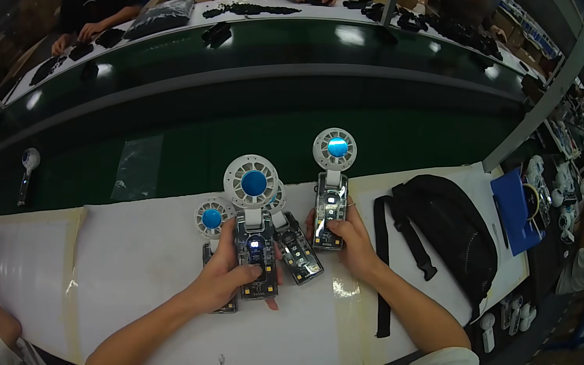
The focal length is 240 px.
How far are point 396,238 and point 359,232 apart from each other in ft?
0.40

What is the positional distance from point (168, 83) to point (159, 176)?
0.40 meters

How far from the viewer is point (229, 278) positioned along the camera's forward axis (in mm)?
234

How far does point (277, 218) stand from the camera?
0.35 meters

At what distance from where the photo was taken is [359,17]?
815 millimetres

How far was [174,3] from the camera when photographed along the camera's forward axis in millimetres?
695

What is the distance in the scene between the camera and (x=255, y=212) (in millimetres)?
273

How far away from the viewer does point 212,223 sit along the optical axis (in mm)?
311

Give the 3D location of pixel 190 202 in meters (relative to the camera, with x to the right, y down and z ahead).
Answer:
(-0.167, 0.034, 0.371)

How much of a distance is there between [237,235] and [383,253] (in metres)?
0.24

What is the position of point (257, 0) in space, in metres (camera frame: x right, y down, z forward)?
(-0.130, -0.804, 0.826)

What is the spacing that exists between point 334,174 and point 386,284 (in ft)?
0.57

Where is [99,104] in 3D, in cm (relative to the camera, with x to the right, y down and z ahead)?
(-58.9, -24.9, 53.7)

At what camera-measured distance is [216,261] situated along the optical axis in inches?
9.79

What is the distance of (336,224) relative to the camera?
30.3cm

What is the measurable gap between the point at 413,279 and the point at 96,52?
123.6 centimetres

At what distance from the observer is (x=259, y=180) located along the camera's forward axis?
0.833ft

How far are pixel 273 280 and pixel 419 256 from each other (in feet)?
0.87
